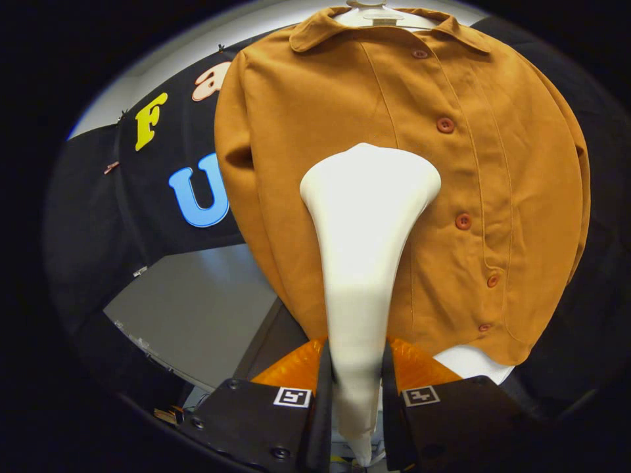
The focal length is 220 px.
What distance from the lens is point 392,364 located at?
0.287 ft

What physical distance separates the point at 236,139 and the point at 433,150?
0.612 ft

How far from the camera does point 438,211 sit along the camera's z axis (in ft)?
0.533

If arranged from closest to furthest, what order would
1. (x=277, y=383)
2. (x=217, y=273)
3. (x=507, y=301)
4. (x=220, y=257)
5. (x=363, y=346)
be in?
(x=277, y=383) → (x=363, y=346) → (x=507, y=301) → (x=217, y=273) → (x=220, y=257)

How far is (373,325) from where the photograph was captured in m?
0.105

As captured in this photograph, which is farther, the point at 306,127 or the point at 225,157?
the point at 225,157

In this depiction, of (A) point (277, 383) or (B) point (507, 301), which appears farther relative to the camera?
(B) point (507, 301)

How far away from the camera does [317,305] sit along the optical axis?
21.1cm

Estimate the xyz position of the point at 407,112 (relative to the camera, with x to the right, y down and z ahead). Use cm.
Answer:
(6.9, -12.1, 13.7)

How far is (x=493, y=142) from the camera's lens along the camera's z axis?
0.121 m

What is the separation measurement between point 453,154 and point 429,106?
0.174 ft

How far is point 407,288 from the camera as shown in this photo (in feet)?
0.644

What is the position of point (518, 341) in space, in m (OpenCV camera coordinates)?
(0.256, 0.160, 0.150)

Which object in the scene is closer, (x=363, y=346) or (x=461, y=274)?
(x=363, y=346)

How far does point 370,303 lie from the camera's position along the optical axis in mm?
108

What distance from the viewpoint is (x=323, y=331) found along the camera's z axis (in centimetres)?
22.6

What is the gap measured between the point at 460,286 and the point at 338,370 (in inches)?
5.97

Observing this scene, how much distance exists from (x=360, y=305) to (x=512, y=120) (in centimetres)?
22.6

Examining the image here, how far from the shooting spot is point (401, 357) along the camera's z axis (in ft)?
0.308

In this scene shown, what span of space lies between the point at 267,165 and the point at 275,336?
191 mm

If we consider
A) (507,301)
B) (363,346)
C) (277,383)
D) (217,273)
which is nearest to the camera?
(277,383)

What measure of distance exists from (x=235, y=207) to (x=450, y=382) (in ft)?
0.755

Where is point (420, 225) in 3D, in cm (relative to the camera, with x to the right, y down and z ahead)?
(9.2, -1.2, 17.3)
